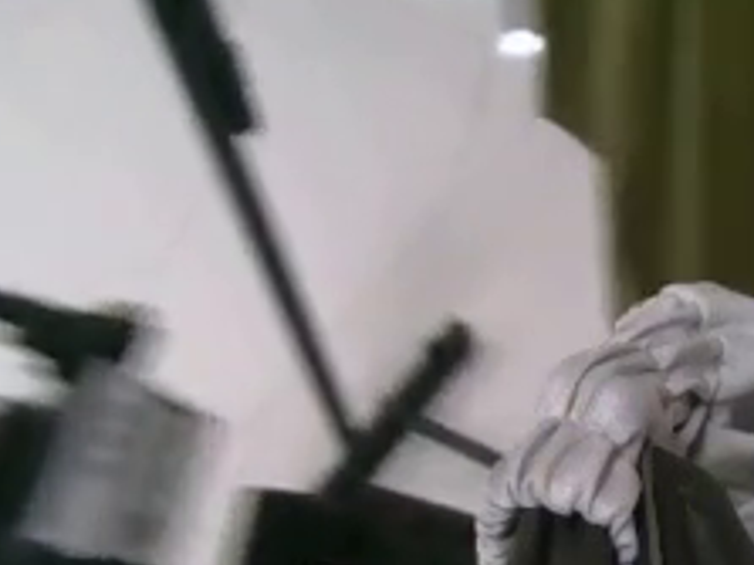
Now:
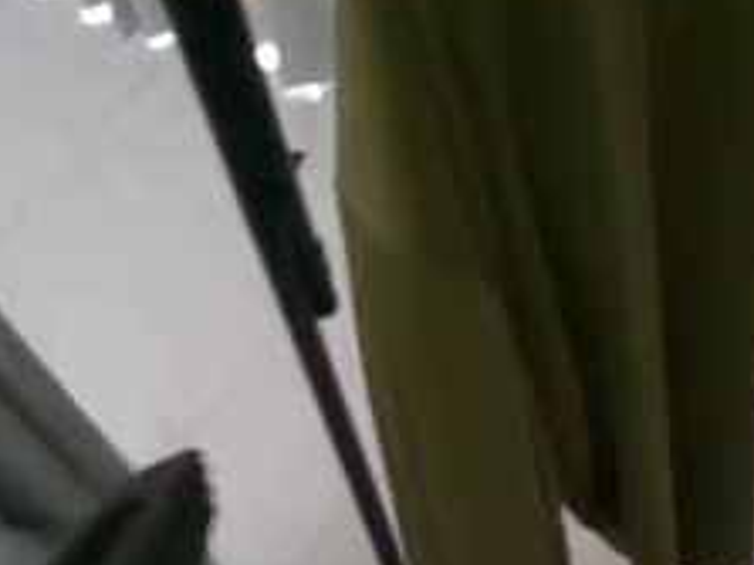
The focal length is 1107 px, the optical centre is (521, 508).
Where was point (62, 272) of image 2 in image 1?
out of view
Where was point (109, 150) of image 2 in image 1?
out of view
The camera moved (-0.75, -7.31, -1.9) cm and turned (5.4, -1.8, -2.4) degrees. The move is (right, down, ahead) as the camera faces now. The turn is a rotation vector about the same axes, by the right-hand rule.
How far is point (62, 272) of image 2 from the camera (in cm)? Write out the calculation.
Match in image 1: out of view, so can't triangulate
Depth ≈ 162.9 cm
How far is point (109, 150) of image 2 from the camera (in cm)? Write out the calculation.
Match in image 1: out of view, so can't triangulate
Depth ≈ 179.6 cm
